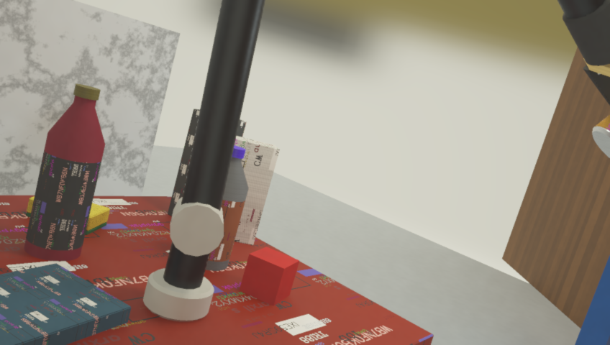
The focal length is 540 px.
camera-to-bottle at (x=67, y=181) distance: 67.1 cm.
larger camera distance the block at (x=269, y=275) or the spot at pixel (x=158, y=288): The block at (x=269, y=275).
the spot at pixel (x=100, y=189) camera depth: 117.3 cm.
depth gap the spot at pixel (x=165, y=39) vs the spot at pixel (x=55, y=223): 49.8 cm.
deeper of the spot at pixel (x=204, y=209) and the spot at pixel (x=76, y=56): The spot at pixel (x=76, y=56).
